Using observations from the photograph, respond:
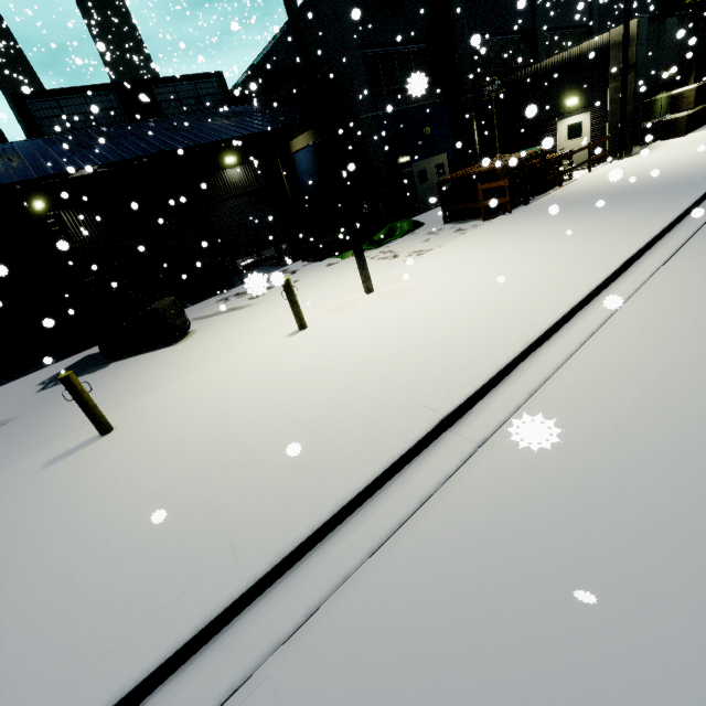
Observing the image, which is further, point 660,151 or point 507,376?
point 660,151

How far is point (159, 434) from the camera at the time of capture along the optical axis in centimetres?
541

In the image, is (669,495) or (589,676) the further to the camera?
(669,495)

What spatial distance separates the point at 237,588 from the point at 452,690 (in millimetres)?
1637

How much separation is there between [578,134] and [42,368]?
2501cm

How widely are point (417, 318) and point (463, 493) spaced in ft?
12.5

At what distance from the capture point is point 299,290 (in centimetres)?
1181

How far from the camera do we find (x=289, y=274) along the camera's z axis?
1498 cm

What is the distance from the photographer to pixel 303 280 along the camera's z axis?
1301cm

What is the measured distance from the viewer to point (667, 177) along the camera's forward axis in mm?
10664

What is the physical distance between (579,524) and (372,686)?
6.19ft

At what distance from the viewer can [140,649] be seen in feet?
8.36

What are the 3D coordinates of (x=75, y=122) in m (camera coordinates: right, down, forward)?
(-14.52, -12.03, 18.47)

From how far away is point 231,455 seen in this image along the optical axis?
4391mm

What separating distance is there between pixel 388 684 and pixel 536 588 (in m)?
1.16

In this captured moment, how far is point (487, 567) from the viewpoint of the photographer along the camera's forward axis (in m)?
2.66

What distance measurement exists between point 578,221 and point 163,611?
1118cm

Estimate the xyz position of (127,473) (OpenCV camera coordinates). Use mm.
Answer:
(-2988, 1600, 4676)

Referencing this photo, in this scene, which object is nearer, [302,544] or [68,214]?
[302,544]

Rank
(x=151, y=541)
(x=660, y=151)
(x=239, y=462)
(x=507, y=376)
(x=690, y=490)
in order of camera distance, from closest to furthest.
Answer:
1. (x=690, y=490)
2. (x=151, y=541)
3. (x=239, y=462)
4. (x=507, y=376)
5. (x=660, y=151)

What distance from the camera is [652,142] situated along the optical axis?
57.4 ft

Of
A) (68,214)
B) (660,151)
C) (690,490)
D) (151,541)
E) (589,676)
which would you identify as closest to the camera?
(589,676)

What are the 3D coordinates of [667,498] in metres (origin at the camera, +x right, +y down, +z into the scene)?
(2.44, 1.12, 2.73)
